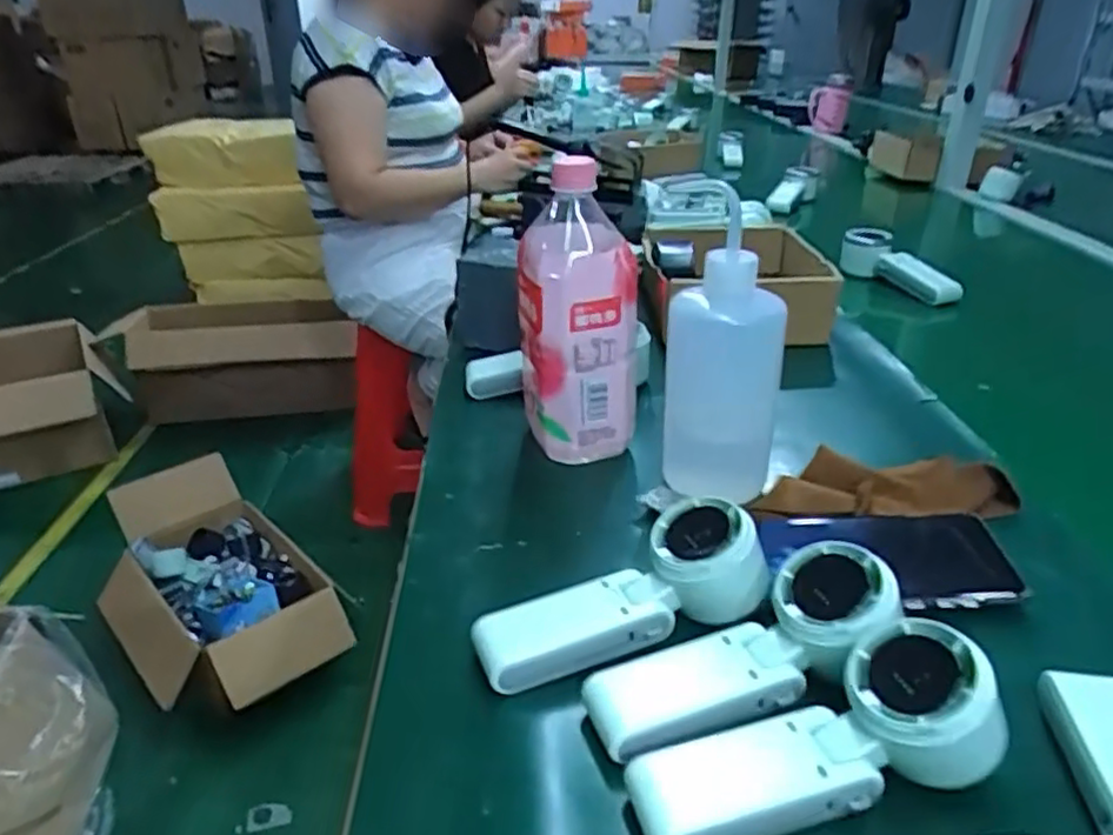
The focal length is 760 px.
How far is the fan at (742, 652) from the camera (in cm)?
37.1
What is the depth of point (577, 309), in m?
0.528
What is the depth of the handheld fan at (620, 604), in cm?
41.8
